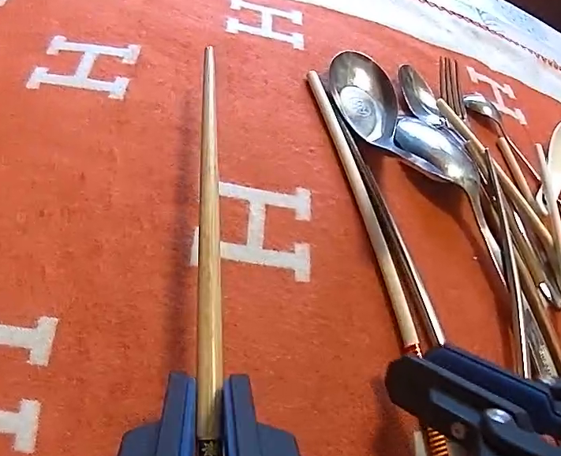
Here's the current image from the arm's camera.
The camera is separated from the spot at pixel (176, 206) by 184 mm.
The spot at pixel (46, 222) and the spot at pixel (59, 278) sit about 23 mm from each other.
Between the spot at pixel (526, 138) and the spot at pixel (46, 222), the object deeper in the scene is the spot at pixel (526, 138).
